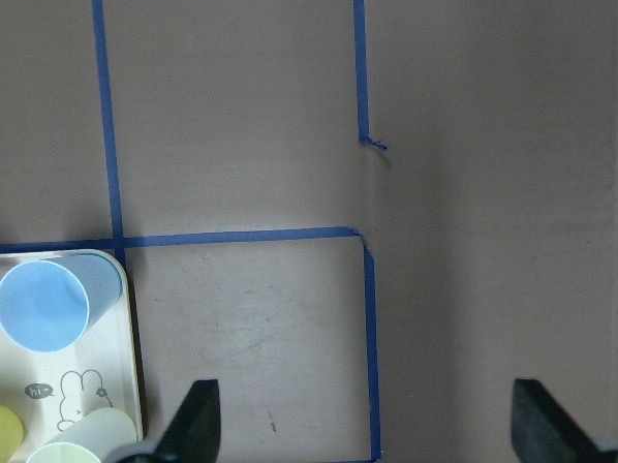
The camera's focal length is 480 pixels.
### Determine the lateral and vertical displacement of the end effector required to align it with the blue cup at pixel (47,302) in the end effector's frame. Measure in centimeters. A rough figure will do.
The sideways and vertical offset from the gripper's axis to the blue cup at pixel (47,302) is 27 centimeters left and 5 centimeters down.

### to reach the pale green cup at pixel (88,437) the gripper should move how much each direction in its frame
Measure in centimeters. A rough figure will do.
22 centimeters left, 16 centimeters down and 23 centimeters forward to get there.

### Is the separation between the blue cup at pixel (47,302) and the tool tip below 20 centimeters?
no

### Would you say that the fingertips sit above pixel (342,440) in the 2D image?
Yes.

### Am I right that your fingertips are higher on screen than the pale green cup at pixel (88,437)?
Yes.

